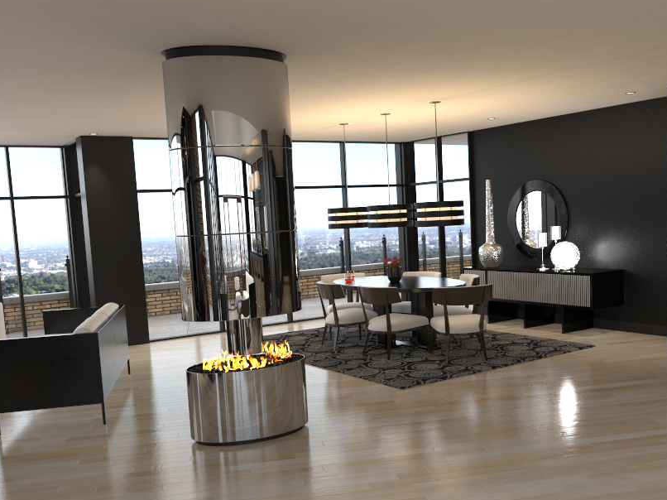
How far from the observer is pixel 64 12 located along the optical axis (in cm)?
411

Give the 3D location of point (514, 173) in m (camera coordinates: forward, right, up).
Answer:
(10.19, 2.53, 1.07)

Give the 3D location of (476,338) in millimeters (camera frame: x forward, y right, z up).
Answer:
(8774, 1737, -1072)

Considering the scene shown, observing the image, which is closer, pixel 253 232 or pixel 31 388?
pixel 253 232

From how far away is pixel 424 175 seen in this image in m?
11.8

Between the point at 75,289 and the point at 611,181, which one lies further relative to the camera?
the point at 75,289

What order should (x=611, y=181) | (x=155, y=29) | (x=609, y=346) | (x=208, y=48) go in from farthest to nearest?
(x=611, y=181) → (x=609, y=346) → (x=208, y=48) → (x=155, y=29)

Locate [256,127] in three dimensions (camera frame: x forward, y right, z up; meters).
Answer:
(5.10, -0.53, 0.84)

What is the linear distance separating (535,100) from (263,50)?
4010 mm

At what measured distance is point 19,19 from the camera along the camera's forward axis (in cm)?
422

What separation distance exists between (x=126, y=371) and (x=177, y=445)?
3.08 meters

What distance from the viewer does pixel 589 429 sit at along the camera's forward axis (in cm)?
499

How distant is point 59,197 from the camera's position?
10505 mm

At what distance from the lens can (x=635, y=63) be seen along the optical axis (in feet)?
20.3

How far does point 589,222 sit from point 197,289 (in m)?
5.87

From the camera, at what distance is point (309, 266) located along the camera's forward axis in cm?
1130

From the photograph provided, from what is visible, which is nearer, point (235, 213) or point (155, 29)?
point (155, 29)

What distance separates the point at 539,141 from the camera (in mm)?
9772

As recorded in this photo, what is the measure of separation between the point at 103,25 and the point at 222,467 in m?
2.78

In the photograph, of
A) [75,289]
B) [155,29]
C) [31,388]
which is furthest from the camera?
[75,289]

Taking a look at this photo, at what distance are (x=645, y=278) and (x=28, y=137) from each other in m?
7.73

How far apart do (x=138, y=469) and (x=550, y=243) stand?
21.8 feet

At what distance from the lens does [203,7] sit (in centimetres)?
411
